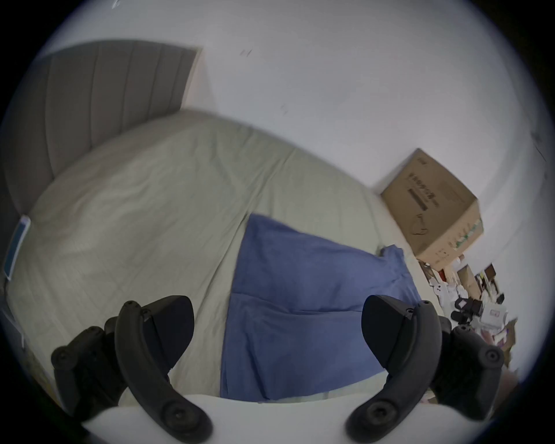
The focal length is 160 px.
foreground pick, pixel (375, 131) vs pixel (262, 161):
Pixel (262, 161)
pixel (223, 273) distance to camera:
25.0 centimeters
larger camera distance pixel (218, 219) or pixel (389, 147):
Pixel (389, 147)
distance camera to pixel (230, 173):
44.0 centimeters
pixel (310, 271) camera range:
32.5 centimeters
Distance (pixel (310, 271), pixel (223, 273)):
17.5 centimeters
